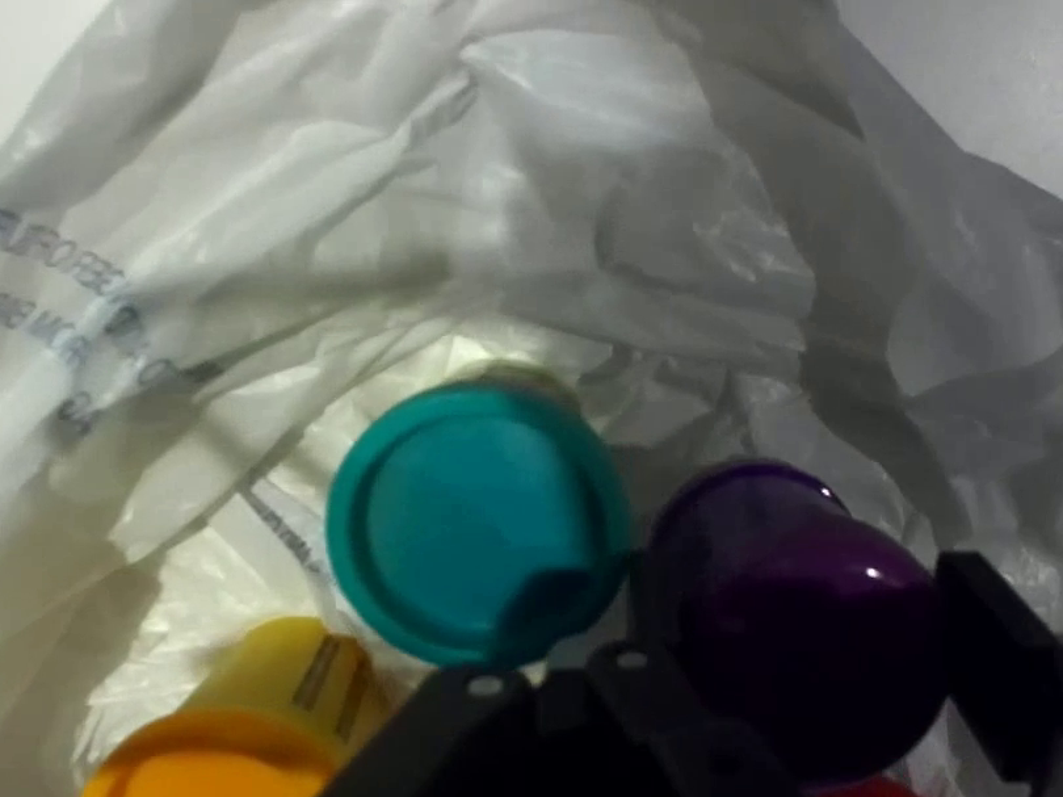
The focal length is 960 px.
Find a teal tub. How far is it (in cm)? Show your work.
Location: (479, 525)
Endpoints: (353, 607), (604, 442)
Apparent size = sqrt((604 - 353)^2 + (607 - 442)^2) = 300 px
Actual size: about 5.0 cm
Distance = focal length * actual size / apparent size = 960 * 5.0 / 300 = 16.0 cm
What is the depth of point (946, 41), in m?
0.19
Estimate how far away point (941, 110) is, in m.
0.20
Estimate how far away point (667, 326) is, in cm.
18.1
